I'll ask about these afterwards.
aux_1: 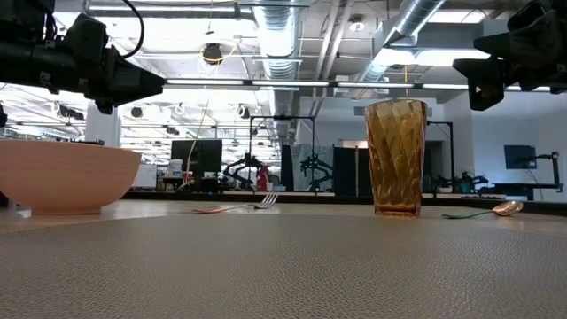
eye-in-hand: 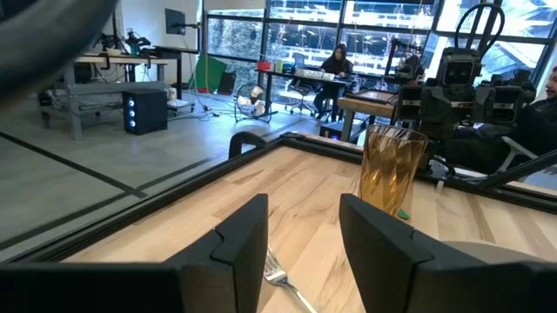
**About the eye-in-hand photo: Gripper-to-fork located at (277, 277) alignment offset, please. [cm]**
left 1.5 cm and down 18.6 cm

